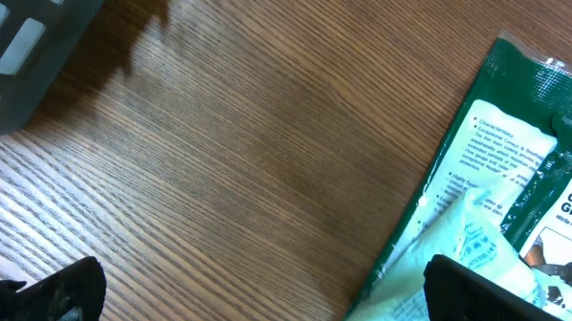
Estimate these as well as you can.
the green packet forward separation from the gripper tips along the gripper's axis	9.8 centimeters
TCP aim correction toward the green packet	14.1 centimeters to the right, then 0.7 centimeters up
